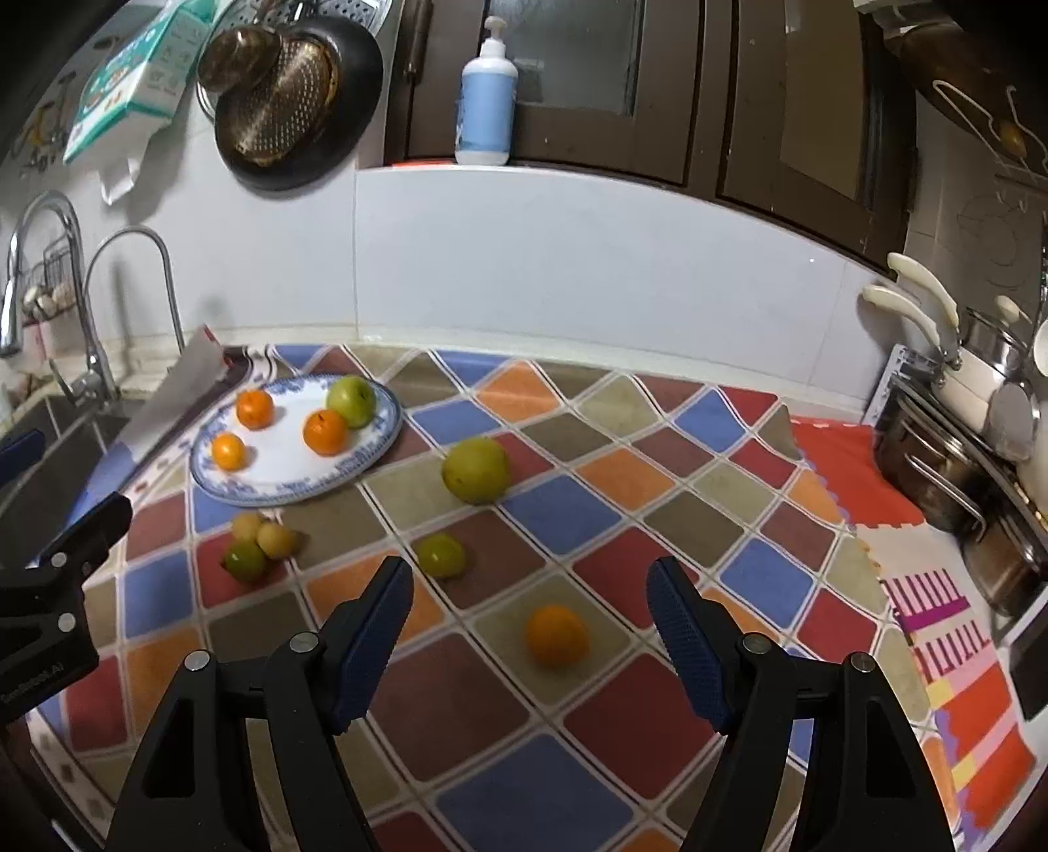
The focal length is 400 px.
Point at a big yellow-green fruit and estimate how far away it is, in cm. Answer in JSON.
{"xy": [477, 470], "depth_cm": 27.6}
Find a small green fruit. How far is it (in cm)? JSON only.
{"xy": [443, 554], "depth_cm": 23.1}
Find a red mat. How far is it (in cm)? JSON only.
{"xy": [845, 459], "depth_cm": 40.5}
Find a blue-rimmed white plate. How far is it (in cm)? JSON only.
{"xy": [384, 436], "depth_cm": 33.6}
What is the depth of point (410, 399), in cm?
41.5
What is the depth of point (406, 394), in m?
0.422
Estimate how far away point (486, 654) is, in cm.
20.2
